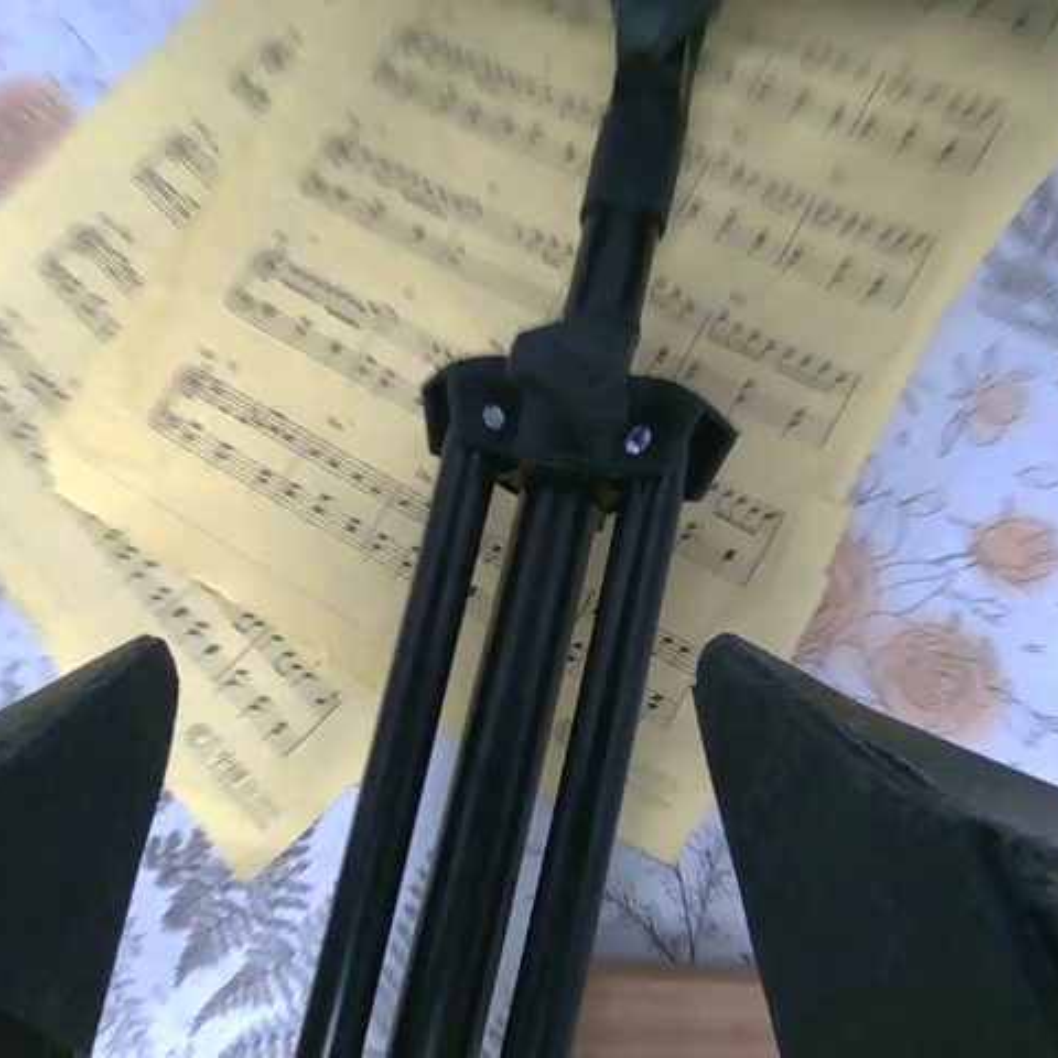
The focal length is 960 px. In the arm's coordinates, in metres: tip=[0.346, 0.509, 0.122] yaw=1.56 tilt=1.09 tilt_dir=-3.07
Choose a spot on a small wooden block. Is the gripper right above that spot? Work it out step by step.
Small wooden block: pixel (666, 1012)
Where the gripper would land: (481, 680)
Gap right in the picture ≈ 0.037 m
Gap up in the picture ≈ -0.075 m
Picture right, in the arm's axes = (cos(yaw), sin(yaw)) = (cos(1.56), sin(1.56)) = (0.011, 1.000)
Picture up, in the arm's axes = (-sin(yaw), cos(yaw)) = (-1.000, 0.011)
Move = gap right × picture right + gap up × picture up = 0.037 × (0.011, 1.000) + (-0.075) × (-1.000, 0.011) = (0.075, 0.036) m
Target = tip + move = (0.346, 0.509) + (0.075, 0.036) = (0.421, 0.545) m
Distance to move = √(0.075² + 0.036²) = 0.083 m
Lined up (within 0.02 m)? 0.083 ≥ 0.02, so no
